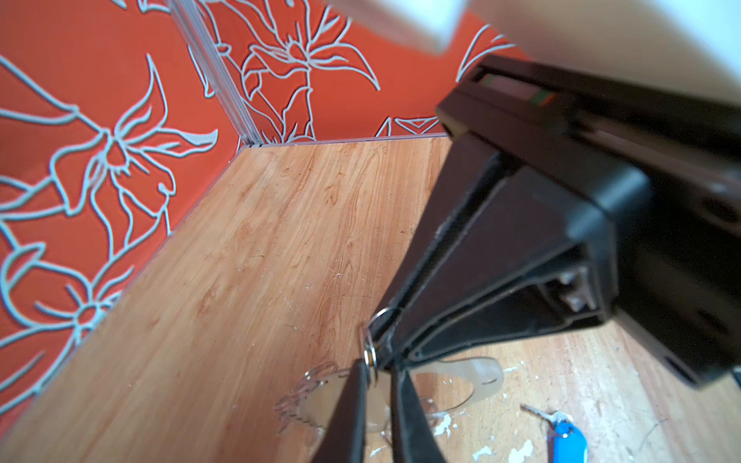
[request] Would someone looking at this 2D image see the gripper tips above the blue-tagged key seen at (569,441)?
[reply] yes
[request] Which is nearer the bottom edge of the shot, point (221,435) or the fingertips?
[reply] point (221,435)
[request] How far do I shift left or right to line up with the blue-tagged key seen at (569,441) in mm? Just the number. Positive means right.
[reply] 154
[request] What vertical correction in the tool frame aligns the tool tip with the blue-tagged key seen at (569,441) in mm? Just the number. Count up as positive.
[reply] -149
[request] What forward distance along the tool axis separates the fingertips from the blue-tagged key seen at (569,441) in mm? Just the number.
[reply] 47
